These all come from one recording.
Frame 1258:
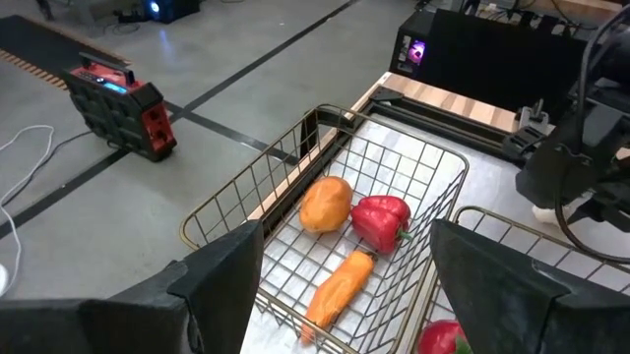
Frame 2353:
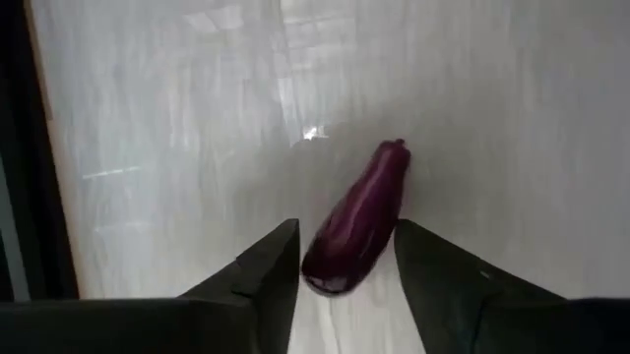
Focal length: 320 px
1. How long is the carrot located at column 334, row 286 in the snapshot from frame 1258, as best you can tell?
Measured along its longest side, the carrot located at column 334, row 286 in the snapshot from frame 1258 is about 12.1 centimeters.
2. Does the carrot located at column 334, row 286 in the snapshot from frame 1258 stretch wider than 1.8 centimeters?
yep
